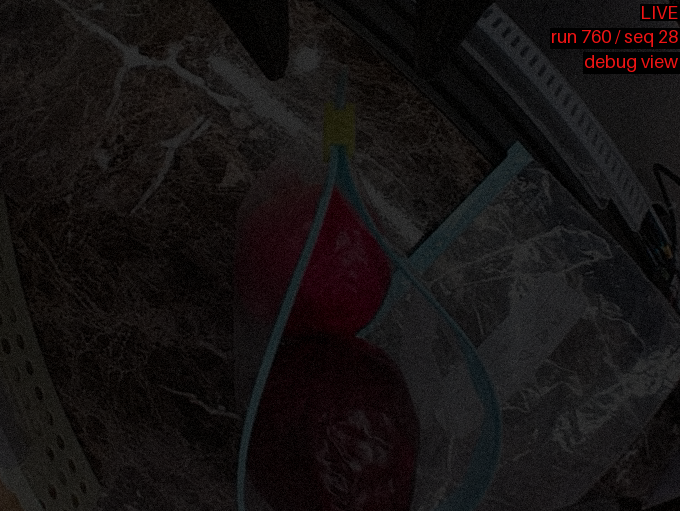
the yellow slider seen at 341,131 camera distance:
98 millimeters
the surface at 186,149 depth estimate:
200 millimeters
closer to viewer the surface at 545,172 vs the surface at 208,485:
the surface at 208,485
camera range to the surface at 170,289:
196 millimeters
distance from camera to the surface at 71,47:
182 millimeters
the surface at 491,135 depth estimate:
247 millimeters
